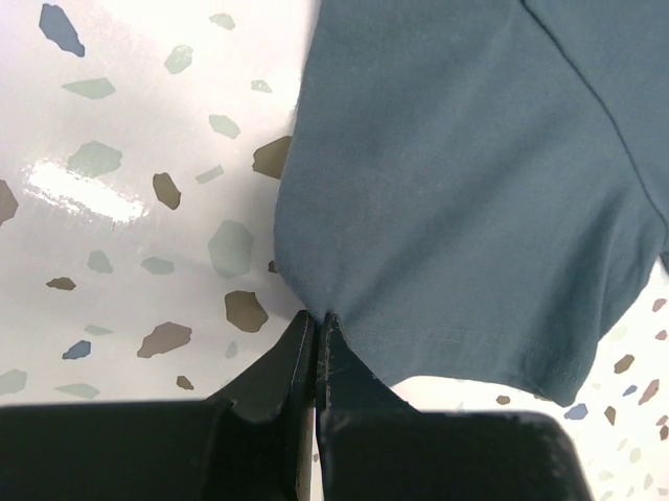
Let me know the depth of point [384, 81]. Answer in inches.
The camera is 6.2 inches from point [384, 81].

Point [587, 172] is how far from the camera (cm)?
Maybe 19.7 centimeters.

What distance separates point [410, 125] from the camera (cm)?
It's about 16.6 centimeters away.

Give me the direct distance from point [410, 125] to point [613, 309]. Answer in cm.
Best guess: 15.9 centimeters.

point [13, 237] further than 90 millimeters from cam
Yes.

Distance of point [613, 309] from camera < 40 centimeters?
Yes.

